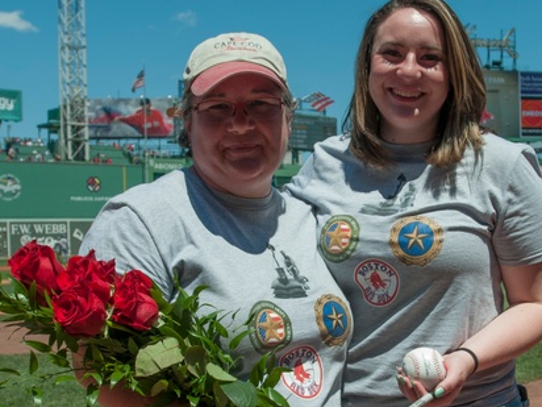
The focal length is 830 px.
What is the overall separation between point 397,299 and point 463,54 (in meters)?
0.65

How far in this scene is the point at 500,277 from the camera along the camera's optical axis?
2.07 m

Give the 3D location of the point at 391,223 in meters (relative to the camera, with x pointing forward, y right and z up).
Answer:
(1.98, 0.29, -0.05)

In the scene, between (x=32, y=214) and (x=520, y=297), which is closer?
(x=520, y=297)

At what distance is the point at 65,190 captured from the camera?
4569cm

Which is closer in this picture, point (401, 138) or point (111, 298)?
point (111, 298)

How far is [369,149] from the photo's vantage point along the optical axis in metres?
2.14

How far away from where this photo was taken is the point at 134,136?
6347 centimetres

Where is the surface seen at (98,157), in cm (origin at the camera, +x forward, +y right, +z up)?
(5403, -1081, 282)

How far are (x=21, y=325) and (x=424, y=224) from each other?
92 centimetres

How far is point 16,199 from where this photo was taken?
143ft

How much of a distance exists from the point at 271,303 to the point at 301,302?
7 centimetres

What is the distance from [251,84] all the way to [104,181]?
46.8m

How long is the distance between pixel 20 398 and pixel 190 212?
7062mm

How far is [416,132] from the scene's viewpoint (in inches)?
83.9

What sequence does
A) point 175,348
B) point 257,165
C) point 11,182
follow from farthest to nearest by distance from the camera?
point 11,182 > point 257,165 > point 175,348

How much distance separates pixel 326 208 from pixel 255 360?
504 millimetres

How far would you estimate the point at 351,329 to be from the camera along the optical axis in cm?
193

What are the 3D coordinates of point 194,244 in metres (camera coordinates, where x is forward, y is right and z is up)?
(1.78, -0.16, -0.09)

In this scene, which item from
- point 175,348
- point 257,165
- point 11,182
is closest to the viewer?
point 175,348

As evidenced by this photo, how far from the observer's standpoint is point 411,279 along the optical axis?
1.94m

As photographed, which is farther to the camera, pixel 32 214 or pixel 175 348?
pixel 32 214

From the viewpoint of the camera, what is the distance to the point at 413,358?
1774 mm
